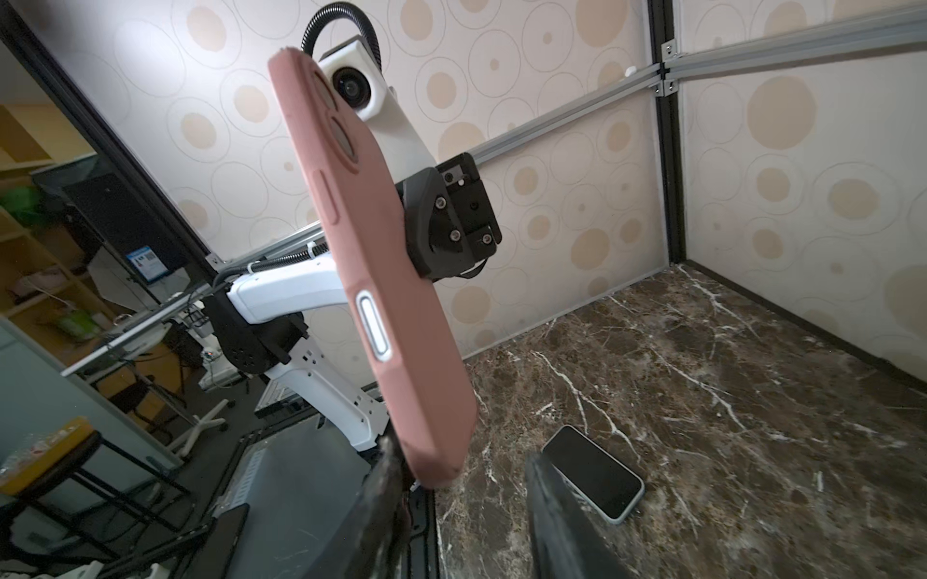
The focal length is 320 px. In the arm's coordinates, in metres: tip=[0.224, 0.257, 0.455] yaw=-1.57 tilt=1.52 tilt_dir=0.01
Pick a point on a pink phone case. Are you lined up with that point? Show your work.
Pink phone case: at (426, 389)
Going straight down, the gripper lands at: (461, 475)
Gap right in the picture ≈ -0.006 m
Gap up in the picture ≈ 0.019 m
Picture right, in the arm's axes = (cos(yaw), sin(yaw)) = (cos(-1.57), sin(-1.57)) = (0.001, -1.000)
Picture up, in the arm's axes = (-sin(yaw), cos(yaw)) = (1.000, 0.001)
Move = gap right · picture right + gap up · picture up = -0.006 · (0.001, -1.000) + 0.019 · (1.000, 0.001) = (0.019, 0.006) m
New position = tip + move = (0.224, 0.257) + (0.019, 0.006) = (0.243, 0.263) m
Length of the move = √(0.019² + 0.006²) = 0.01992 m
Lined up (within 0.02 m)? 0.01992 < 0.02, so yes
